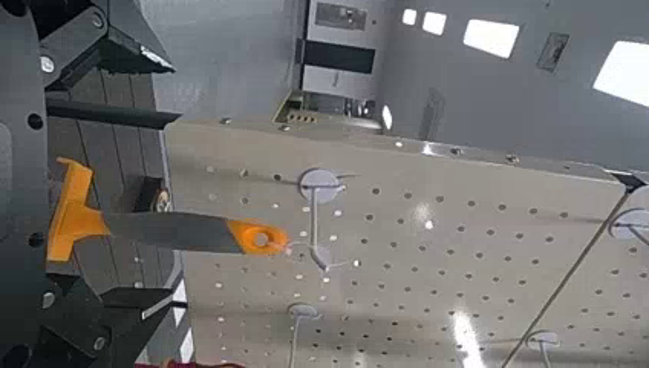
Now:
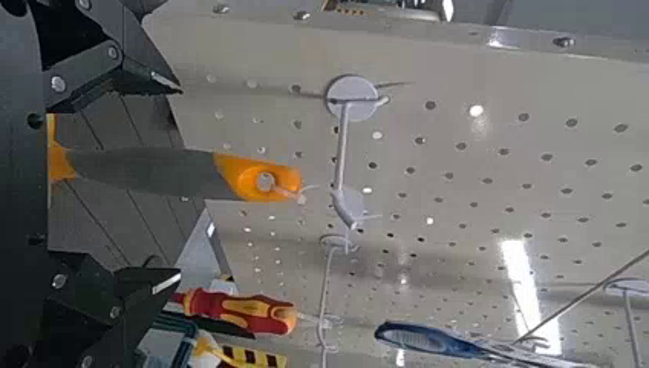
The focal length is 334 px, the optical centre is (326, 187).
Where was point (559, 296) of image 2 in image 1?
[495, 355]
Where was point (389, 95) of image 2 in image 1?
[346, 184]
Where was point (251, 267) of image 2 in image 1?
[217, 345]
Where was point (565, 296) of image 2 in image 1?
[500, 354]
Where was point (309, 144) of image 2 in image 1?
[284, 221]
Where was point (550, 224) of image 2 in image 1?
[473, 284]
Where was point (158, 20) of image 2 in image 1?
[175, 127]
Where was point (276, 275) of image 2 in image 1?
[240, 353]
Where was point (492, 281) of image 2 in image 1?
[439, 343]
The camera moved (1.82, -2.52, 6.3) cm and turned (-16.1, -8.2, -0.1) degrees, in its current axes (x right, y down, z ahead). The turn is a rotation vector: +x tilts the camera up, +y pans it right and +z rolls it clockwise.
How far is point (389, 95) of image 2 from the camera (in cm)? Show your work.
Match in image 1: (346, 184)
Lens distortion: small
Corrected for the turn = (346, 184) rotated by (16.1, 8.2, 0.1) degrees = (397, 86)
Shift in y = 86 − 95 = -9 px, too small to triangulate
Depth by eye ≈ 21.1 cm
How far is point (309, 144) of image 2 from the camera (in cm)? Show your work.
Match in image 1: (284, 221)
Lens distortion: small
Corrected for the turn = (284, 221) rotated by (16.1, 8.2, 0.1) degrees = (332, 126)
Shift in x = 332 − 309 = 23 px
Pixels from centre = 332 − 326 = 6 px
Depth = (focal length × move right − pixels from centre × move ahead) / shift = (334 × 1.82 − 6 × 6.3) / 23 = (607.88 − 37.8) / 23 = 570.08 / 23 = 24.8 cm
